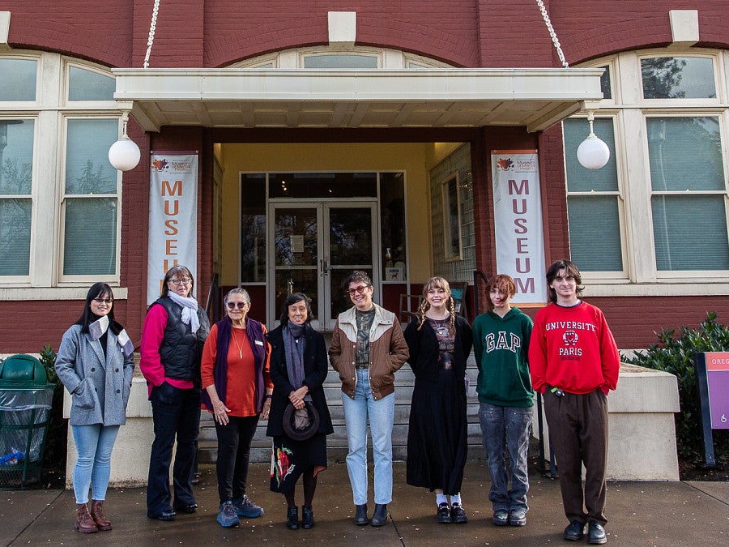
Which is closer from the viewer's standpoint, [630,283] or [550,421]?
[550,421]

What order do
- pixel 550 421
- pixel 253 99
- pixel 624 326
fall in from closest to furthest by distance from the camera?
pixel 550 421 < pixel 253 99 < pixel 624 326

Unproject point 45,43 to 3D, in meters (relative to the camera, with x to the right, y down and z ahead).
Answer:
(-4.30, -3.10, 8.01)

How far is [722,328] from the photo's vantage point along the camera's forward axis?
7438mm

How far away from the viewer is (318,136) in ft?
27.1

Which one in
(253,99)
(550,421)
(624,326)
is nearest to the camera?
(550,421)

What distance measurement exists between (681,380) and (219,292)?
259 inches

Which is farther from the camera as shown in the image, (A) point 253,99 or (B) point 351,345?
(A) point 253,99

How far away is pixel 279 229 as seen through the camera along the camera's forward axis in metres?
10.7

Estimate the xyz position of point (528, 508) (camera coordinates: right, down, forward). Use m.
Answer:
(1.29, 1.85, 4.79)

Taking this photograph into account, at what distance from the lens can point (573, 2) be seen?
8.54m

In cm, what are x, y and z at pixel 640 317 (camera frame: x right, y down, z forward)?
(367, 58, 816)

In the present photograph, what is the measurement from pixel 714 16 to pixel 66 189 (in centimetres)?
927

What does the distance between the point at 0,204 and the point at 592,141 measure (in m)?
7.55

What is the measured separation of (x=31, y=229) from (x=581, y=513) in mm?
7285

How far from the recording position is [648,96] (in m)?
8.68

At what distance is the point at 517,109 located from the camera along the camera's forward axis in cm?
743

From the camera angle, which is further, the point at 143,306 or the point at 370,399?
the point at 143,306

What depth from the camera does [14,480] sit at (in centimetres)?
534

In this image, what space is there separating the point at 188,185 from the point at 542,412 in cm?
503

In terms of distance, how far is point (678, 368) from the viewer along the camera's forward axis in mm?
6588

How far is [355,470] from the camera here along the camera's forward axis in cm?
441

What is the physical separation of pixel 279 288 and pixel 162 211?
3266 mm
